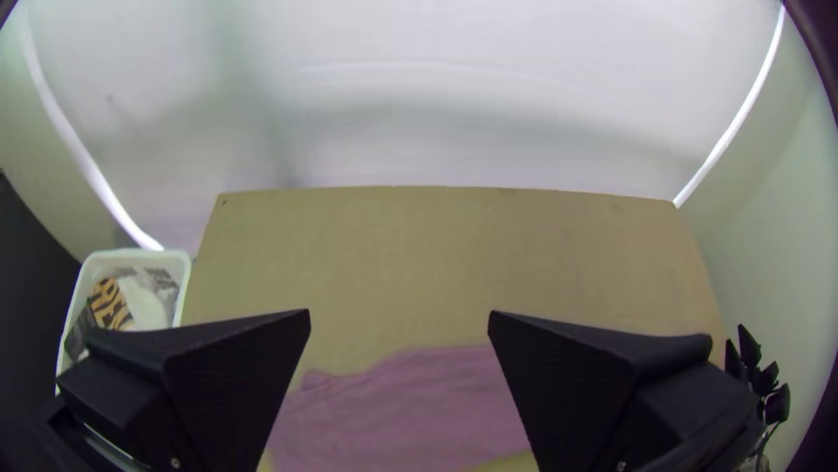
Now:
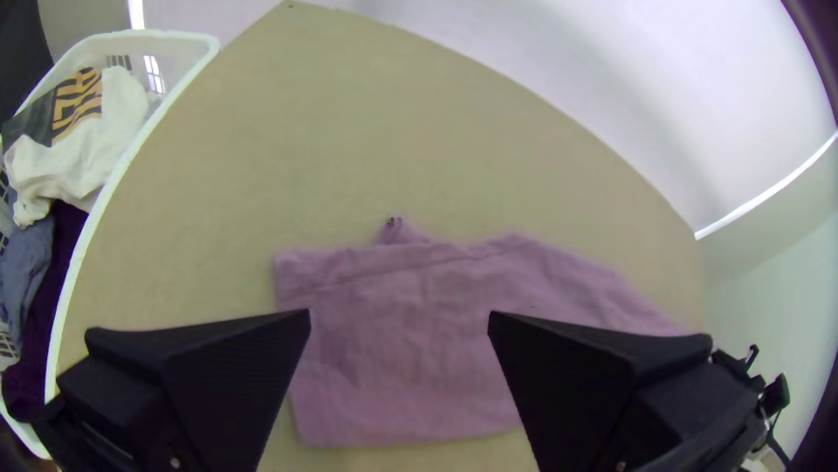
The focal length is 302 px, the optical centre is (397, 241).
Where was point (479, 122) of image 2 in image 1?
[380, 261]
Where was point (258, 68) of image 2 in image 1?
[220, 282]
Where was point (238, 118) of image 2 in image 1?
hidden
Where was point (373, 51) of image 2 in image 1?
[289, 230]
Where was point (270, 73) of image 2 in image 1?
[228, 285]
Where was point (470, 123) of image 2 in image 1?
[372, 266]
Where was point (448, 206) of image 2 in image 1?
[359, 350]
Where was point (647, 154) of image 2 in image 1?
[588, 162]
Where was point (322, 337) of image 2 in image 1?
[301, 446]
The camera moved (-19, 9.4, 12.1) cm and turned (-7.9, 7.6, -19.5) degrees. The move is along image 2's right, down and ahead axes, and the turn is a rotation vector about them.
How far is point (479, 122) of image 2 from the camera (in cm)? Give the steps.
In image 1: (380, 261)
Lens distortion: too large to triangulate
Estimated depth ~ 34.8 cm
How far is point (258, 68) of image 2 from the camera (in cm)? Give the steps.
In image 1: (220, 282)
Lens distortion: too large to triangulate
Estimated depth ~ 27.3 cm
